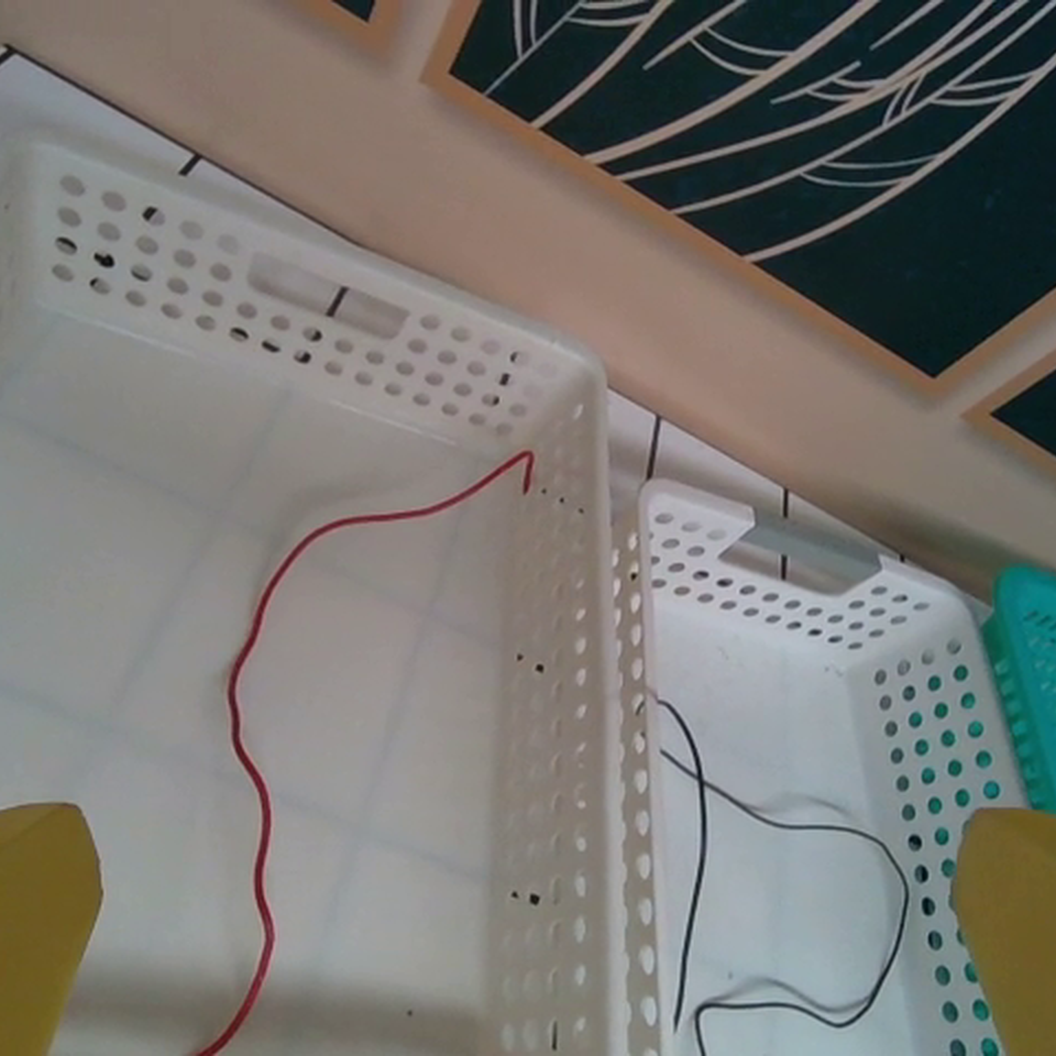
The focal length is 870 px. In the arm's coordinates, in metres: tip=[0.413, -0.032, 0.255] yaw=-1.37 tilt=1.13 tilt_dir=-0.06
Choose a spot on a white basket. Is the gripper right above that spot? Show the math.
White basket: at (562, 727)
Going straight down, the gripper lands at: (153, 1027)
Offset right in the picture ≈ 0.120 m
Offset up in the picture ≈ 0.103 m
Picture right, in the arm's axes = (cos(yaw), sin(yaw)) = (cos(-1.37), sin(-1.37)) = (0.199, -0.980)
Picture up, in the arm's axes = (-sin(yaw), cos(yaw)) = (0.980, 0.199)
Move = offset right × picture right + offset up × picture up = 0.120 × (0.199, -0.980) + 0.103 × (0.980, 0.199) = (0.125, -0.097) m
Target = tip + move = (0.413, -0.032) + (0.125, -0.097) = (0.538, -0.129) m
Length of the move = √(0.125² + (-0.097)²) = 0.158 m
Lined up (within 0.02 m)? 0.158 ≥ 0.02, so no
